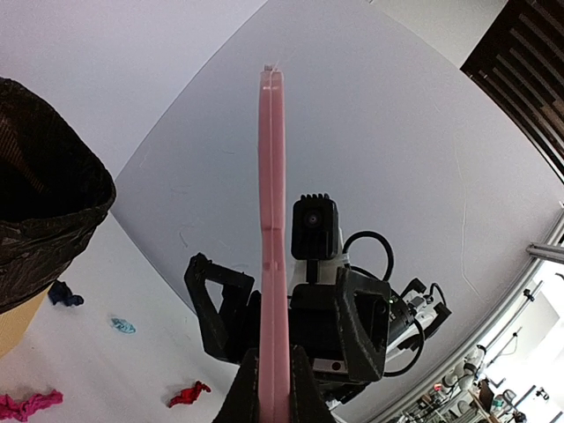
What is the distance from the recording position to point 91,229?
260mm

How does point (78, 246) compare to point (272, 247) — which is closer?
point (272, 247)

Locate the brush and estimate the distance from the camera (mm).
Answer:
(271, 221), 113 mm

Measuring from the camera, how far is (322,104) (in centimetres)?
72.7

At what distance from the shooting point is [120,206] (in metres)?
0.852

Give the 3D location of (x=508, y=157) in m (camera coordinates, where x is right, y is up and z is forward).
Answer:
(0.614, 0.129, 0.615)

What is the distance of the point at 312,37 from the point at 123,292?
31.76 inches

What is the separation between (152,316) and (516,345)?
13.055ft

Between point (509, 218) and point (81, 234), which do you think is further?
point (509, 218)

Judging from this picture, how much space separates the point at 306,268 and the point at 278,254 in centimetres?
14.3

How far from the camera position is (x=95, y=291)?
1.753 ft

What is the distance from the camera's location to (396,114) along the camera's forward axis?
2.248 feet

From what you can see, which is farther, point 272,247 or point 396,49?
point 396,49

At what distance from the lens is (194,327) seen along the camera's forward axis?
69.3 centimetres

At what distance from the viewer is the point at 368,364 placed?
0.144 meters

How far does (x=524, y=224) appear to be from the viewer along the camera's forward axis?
601 millimetres

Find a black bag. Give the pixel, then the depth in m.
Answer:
(44, 195), 0.335 m

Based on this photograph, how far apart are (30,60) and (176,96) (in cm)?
47.1

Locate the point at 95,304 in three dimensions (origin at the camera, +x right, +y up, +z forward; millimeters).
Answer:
(-356, -196, 506)
